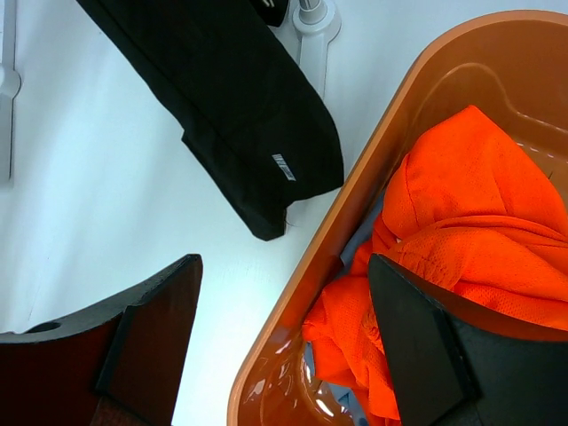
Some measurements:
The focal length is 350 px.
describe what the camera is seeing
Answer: A gripper's dark jaws are over a plastic tub holding bright cloth, with a black fabric item and some white bars next to it on a pale surface.
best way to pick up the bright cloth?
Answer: Pinch a raised fold and lift slowly.
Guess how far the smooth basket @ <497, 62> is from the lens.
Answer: 269mm
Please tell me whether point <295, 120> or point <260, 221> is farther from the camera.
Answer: Point <260, 221>
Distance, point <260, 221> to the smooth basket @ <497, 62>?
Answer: 249mm
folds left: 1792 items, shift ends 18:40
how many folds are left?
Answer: 1792 items
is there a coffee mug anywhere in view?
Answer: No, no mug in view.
